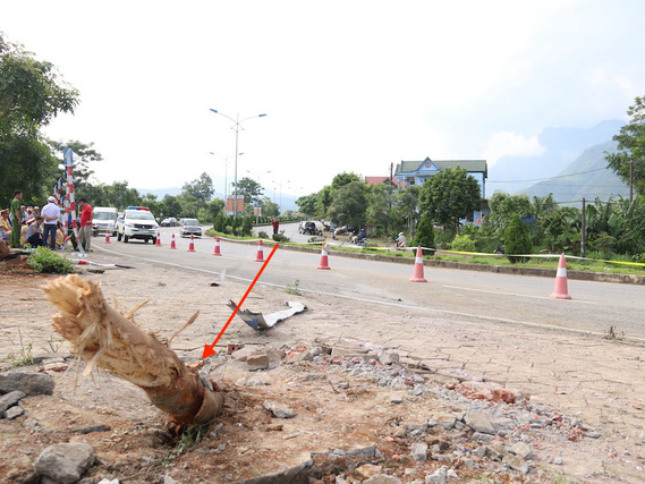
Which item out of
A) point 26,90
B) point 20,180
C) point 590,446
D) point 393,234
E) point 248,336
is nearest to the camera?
point 590,446

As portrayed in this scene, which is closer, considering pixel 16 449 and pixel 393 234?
pixel 16 449

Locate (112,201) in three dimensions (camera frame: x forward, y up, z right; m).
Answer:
(66.40, 5.41, -27.79)

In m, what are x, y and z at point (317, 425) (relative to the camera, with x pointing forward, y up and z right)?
(2.66, -0.99, -0.02)

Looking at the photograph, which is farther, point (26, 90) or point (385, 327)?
point (26, 90)

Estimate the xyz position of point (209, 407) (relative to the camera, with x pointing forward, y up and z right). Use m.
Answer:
(2.51, -0.83, -0.57)

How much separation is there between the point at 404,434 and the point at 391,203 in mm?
43420

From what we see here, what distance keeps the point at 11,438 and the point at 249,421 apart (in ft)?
3.57

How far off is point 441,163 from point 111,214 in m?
57.1

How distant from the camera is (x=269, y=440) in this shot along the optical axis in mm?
2436

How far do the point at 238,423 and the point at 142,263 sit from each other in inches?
443

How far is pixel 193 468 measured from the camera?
216 centimetres

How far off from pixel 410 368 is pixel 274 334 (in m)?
1.66

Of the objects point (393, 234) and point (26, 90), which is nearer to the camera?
point (26, 90)

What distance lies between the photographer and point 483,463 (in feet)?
7.85

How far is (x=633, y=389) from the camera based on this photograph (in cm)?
361

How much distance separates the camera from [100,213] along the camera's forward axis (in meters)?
32.9

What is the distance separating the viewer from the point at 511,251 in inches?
684

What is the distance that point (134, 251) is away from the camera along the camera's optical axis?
18.9 m

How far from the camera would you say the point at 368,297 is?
27.6 ft

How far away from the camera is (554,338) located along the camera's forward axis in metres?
5.33

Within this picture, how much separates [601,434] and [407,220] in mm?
41840

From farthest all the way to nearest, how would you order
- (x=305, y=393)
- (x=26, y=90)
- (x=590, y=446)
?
(x=26, y=90) > (x=305, y=393) > (x=590, y=446)
